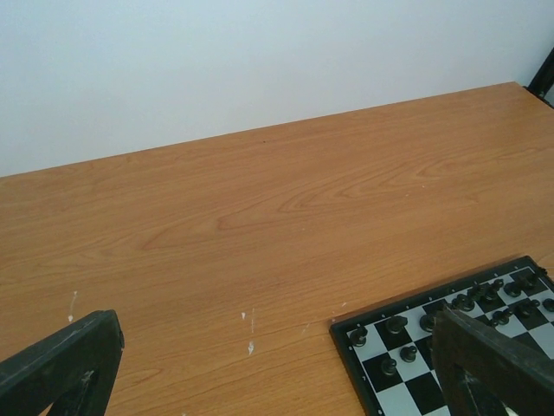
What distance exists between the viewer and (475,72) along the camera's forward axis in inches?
26.57

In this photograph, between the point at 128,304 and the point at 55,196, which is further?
the point at 55,196

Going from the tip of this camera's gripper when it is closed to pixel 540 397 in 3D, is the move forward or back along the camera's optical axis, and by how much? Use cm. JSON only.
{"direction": "back", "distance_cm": 3.8}

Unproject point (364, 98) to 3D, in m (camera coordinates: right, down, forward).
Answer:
(0.174, -0.213, 0.645)

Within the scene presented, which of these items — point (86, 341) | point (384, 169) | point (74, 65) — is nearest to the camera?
point (86, 341)

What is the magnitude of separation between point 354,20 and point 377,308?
0.428m

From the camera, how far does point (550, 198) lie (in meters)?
0.514

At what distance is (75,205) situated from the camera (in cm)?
51.1

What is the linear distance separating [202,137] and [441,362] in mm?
572

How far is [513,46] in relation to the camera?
0.653 metres

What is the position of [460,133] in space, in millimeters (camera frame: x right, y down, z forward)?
(340, -138, 613)

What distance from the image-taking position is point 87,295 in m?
0.419

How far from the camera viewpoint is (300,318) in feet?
1.308

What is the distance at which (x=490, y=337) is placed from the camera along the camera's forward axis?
7.3 cm

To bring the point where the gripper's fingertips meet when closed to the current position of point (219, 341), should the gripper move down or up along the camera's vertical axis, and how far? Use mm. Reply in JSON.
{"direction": "down", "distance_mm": 114}

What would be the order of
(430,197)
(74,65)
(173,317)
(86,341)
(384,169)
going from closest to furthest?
(86,341), (173,317), (74,65), (430,197), (384,169)

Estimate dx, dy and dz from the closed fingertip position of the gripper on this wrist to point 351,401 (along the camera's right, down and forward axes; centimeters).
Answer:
(7.9, 16.1, 24.7)

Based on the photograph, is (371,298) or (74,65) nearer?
(371,298)

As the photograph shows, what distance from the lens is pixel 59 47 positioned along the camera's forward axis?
43.4cm

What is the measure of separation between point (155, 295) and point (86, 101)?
307mm

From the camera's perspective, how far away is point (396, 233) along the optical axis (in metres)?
0.475

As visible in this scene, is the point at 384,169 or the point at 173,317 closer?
the point at 173,317

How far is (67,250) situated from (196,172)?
21.7cm

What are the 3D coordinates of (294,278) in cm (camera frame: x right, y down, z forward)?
(2.7, 8.8, 43.2)

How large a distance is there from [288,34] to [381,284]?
0.385 m

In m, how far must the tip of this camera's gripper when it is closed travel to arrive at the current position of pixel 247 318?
0.320

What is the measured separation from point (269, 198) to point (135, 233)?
0.200 meters
